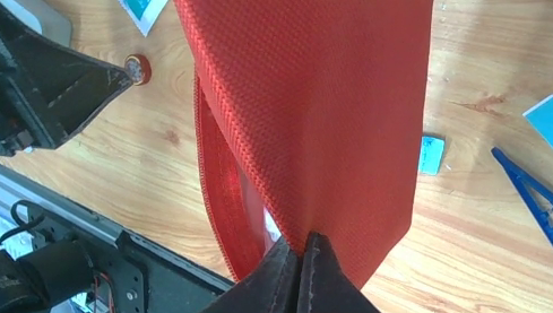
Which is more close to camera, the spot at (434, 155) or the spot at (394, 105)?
The closer one is the spot at (394, 105).
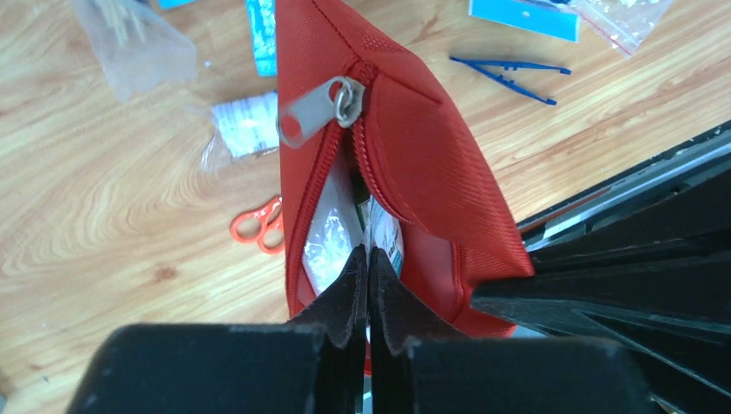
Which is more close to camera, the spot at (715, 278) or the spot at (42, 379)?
The closer one is the spot at (715, 278).
